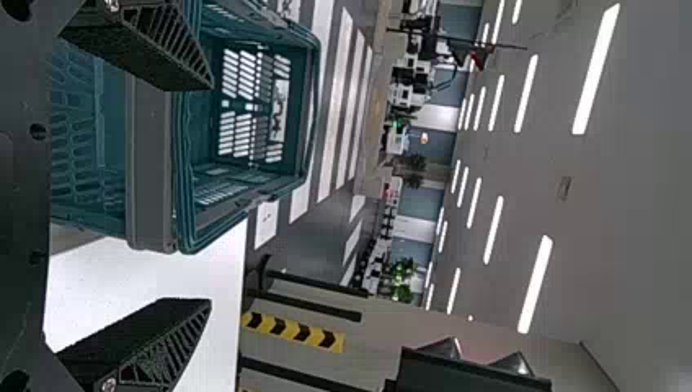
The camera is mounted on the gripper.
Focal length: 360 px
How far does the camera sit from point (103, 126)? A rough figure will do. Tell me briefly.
It's roughly 25 cm from the lens.

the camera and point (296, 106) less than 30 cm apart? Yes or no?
No

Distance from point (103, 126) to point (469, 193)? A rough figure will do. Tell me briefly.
My estimate is 971 cm.

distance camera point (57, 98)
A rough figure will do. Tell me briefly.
Roughly 25 cm from the viewpoint.

